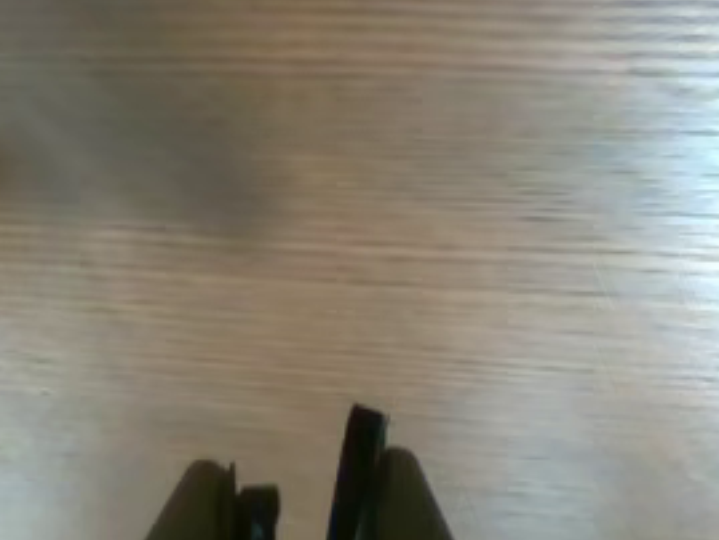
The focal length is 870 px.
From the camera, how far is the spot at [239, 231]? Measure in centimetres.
10.9
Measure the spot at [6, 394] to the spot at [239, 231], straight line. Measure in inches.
2.3
